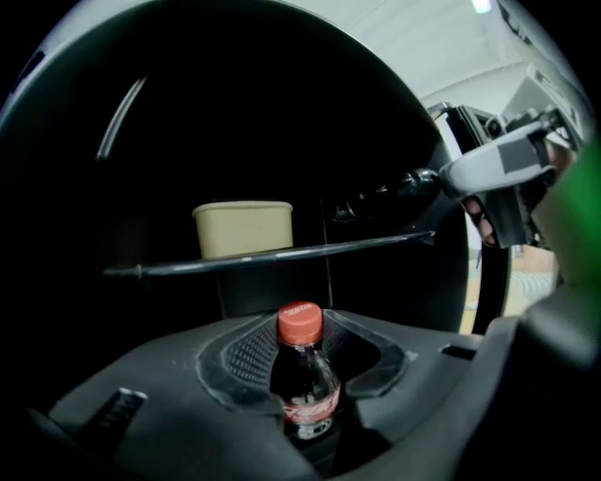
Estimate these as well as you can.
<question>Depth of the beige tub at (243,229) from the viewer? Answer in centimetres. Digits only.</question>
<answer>13.3</answer>
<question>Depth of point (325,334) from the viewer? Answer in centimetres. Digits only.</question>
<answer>8.8</answer>
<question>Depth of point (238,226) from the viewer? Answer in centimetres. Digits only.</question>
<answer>12.9</answer>
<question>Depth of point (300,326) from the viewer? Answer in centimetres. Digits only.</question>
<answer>8.2</answer>
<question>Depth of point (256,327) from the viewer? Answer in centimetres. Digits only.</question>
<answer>7.2</answer>
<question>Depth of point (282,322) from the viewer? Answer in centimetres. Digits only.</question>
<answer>8.7</answer>
